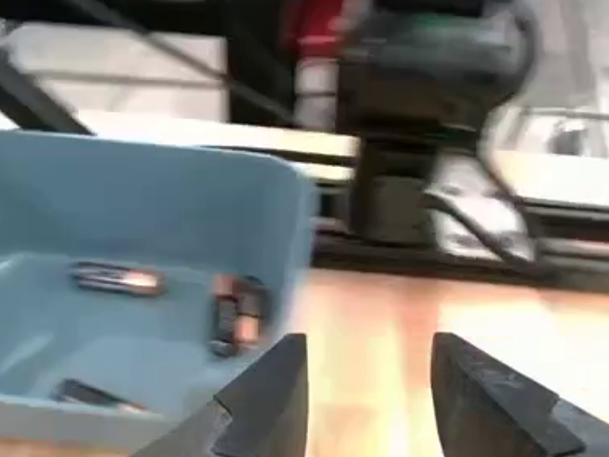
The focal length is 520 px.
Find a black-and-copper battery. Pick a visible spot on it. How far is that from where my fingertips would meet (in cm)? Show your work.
Where the fingertips would meet: at (367, 357), depth ≈ 10.9 cm
Black-and-copper battery: at (96, 276), depth ≈ 28.9 cm
Ahead = object depth - fingertip depth = 28.9 - 10.9 = 18.0 cm
Right of the fingertips ≈ -13.4 cm
Down from the fingertips ≈ -1.4 cm
Total distance = sqrt(ahead^2 + right^2 + down^2) = sqrt(18.0^2 + (-13.4)^2 + (-1.4)^2) = 22.5 cm
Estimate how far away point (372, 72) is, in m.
0.236
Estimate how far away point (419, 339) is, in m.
0.286
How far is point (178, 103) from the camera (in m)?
2.417
